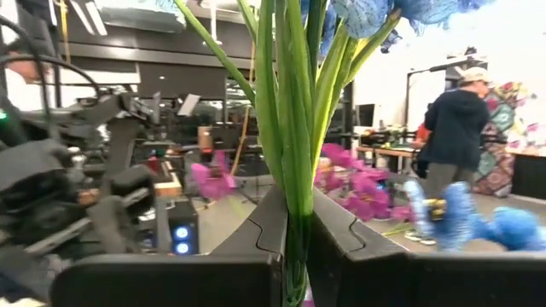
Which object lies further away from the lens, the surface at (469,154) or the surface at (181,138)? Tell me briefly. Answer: Farther: the surface at (181,138)
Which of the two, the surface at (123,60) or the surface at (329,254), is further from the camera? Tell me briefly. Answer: The surface at (123,60) is further away.
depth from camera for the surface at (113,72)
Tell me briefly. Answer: The camera is 4.2 m from the surface at (113,72).
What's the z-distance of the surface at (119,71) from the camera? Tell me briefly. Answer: 4.2 m, roughly.
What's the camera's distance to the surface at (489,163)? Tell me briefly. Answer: About 3.9 m.
